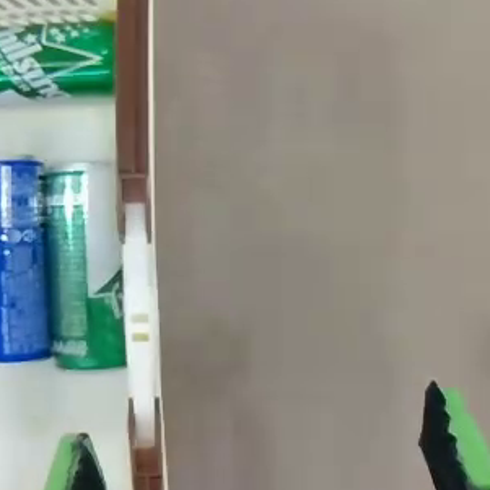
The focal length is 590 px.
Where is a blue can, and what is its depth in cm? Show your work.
Location: (10, 259)
Edge pixels: (5, 160), (13, 361)
Size in pixels = sqrt((13 - 5)^2 + (361 - 160)^2) = 201 px
True size: about 12.6 cm
Distance = focal length * true size / size in pixels = 590 * 12.6 / 201 = 37.0 cm
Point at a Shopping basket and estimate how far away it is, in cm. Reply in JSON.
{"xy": [134, 28], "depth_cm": 20.7}
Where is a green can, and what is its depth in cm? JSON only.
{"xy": [83, 266], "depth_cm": 36.3}
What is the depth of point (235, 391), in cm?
43.5
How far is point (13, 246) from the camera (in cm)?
35.1
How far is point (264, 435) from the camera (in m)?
0.442
